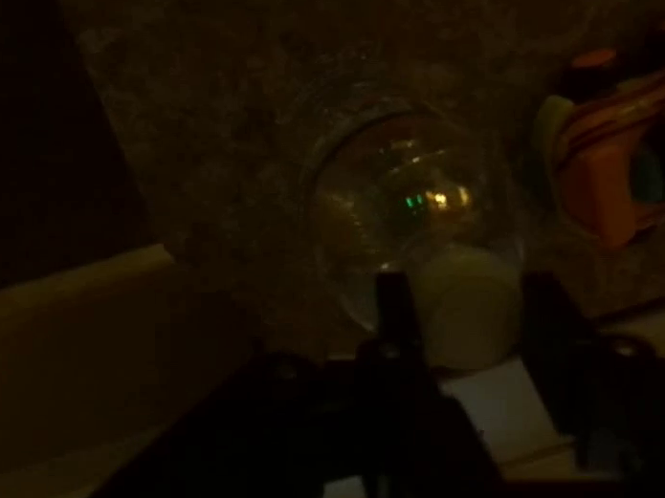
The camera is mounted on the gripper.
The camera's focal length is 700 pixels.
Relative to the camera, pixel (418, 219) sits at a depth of 18.5cm.
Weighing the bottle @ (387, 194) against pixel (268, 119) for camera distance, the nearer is the bottle @ (387, 194).
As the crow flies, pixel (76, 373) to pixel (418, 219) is 61.9cm.
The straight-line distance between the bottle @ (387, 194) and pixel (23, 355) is 70.0cm.
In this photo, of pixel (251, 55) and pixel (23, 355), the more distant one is pixel (23, 355).
